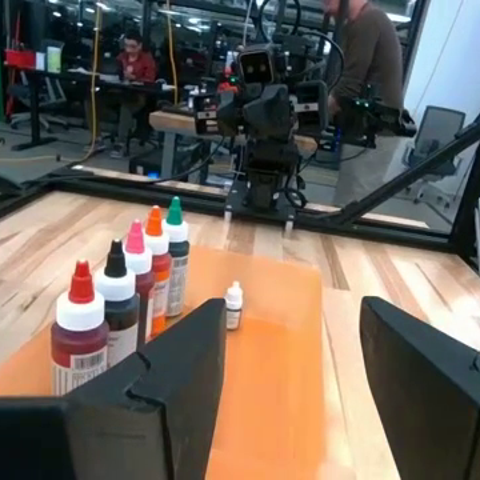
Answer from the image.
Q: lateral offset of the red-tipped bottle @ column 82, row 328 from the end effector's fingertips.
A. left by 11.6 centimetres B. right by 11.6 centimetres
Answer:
A.
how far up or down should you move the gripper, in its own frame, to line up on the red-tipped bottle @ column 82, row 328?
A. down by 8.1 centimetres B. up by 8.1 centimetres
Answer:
A.
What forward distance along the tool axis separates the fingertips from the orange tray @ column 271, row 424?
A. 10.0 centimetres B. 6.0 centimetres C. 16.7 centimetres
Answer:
C.
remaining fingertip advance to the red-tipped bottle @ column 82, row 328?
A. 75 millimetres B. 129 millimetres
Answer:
B.
